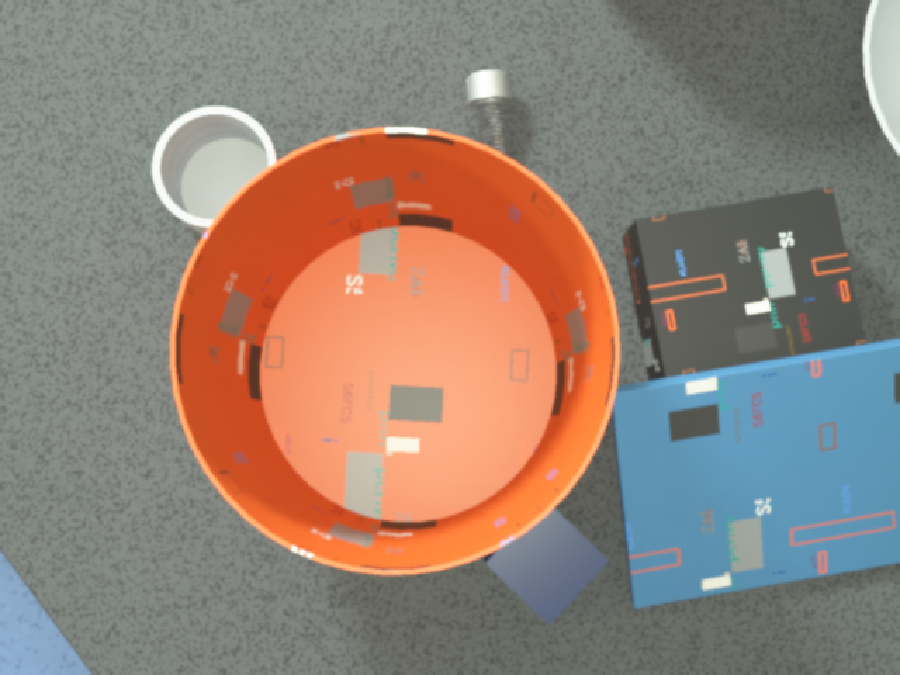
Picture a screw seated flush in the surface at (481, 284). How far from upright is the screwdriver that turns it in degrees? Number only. 0
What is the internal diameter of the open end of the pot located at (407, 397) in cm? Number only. 18.5
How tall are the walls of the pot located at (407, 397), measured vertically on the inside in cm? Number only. 14.5
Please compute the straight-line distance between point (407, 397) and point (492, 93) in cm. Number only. 17.4
